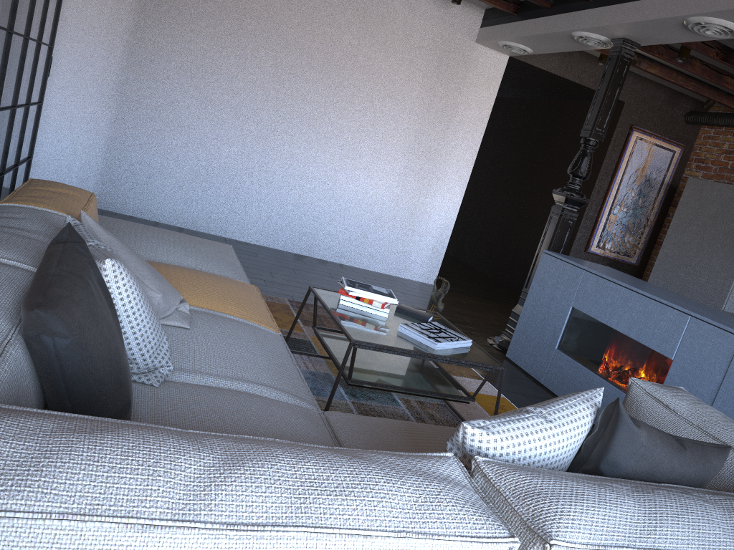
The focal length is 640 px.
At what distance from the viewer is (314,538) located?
0.88 meters

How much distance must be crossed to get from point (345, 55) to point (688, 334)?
3.90m

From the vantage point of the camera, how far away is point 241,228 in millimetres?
5942

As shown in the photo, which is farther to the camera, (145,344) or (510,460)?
(145,344)

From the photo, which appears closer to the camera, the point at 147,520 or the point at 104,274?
the point at 147,520

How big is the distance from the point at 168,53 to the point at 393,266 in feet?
9.48

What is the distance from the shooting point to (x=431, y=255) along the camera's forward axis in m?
6.63

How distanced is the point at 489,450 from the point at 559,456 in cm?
22

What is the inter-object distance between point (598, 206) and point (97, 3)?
5.33m

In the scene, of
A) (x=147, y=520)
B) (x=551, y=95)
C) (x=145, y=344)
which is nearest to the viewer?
(x=147, y=520)

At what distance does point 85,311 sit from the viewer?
1.31 meters

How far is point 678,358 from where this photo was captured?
3282 millimetres

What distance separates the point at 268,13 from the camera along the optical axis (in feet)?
18.0

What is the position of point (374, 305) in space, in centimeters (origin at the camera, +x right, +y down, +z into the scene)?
(4, 13, 304)

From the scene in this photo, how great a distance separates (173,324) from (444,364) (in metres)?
2.28

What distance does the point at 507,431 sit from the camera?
1.31 meters

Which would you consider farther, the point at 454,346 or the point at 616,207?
the point at 616,207

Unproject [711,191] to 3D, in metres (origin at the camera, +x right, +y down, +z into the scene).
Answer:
(3.29, -0.84, 6.07)

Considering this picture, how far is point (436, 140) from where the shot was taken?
6292 mm

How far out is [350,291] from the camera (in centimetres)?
304

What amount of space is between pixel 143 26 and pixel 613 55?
3693 mm

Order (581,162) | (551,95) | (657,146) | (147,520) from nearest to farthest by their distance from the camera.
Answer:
(147,520), (581,162), (657,146), (551,95)

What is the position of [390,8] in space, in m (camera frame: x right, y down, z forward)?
(0.21, -2.47, 5.79)
